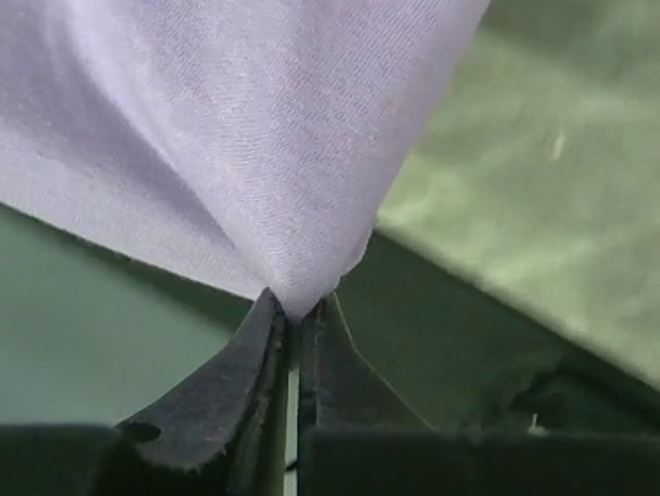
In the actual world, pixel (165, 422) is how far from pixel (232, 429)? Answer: 0.8 centimeters
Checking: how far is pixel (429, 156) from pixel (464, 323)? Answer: 8.9 centimeters
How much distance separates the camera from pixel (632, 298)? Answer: 27.4 centimeters
